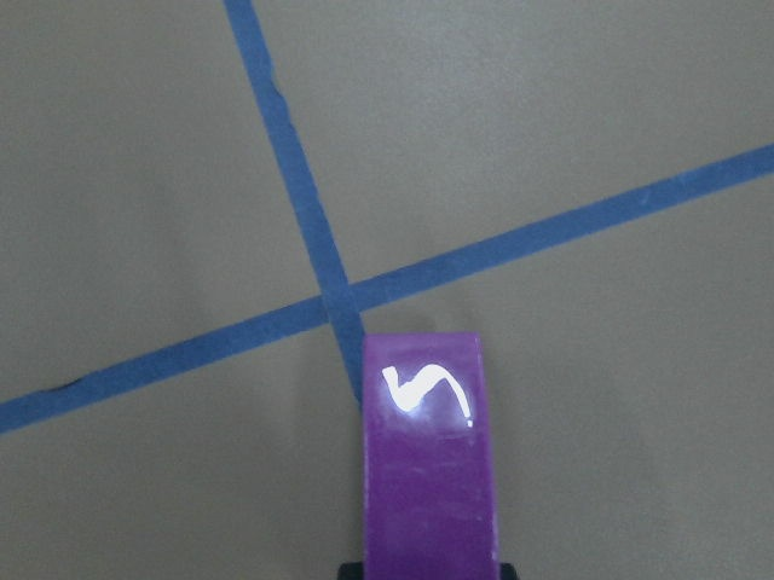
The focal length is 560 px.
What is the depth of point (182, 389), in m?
0.186
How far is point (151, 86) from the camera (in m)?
0.204
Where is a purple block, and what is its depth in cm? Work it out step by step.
Location: (431, 526)
Edges: (366, 457), (490, 456)
Span in the image = sqrt((490 - 366)**2 + (457 - 456)**2) = 124 px
True span ~ 3.3 cm
Distance = focal length * true span / span in the image = 560 * 3.3 / 124 = 14.9 cm
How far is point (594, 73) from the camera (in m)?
0.200
